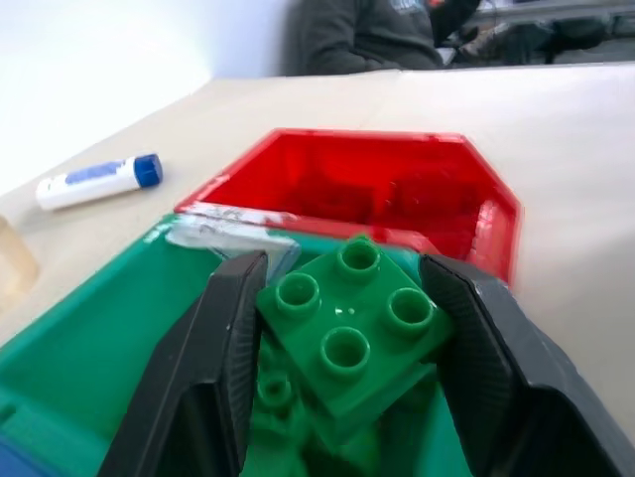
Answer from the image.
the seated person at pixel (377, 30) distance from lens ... 0.916 metres.
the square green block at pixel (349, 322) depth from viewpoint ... 0.081 metres.
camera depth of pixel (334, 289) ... 0.088 metres.
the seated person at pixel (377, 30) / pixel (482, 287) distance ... 0.989 metres.
